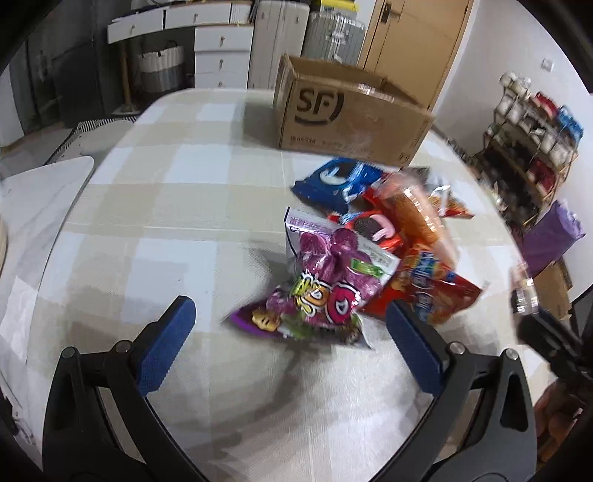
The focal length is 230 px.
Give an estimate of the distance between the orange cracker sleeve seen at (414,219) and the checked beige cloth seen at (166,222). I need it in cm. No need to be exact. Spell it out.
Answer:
twenty-five centimetres
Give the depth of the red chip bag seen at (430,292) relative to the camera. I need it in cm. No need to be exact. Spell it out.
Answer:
fifteen centimetres
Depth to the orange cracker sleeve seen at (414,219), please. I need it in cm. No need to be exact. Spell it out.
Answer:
twenty-one centimetres
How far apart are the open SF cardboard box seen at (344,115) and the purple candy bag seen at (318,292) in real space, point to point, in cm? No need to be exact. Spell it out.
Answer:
twenty-four centimetres
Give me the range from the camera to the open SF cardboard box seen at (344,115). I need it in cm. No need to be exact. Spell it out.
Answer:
twenty-seven centimetres
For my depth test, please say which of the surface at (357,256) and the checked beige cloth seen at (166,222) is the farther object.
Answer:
the checked beige cloth seen at (166,222)
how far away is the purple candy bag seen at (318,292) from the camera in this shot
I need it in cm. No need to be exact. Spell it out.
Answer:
fifteen centimetres
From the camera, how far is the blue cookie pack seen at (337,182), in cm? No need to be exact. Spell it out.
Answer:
twenty-three centimetres
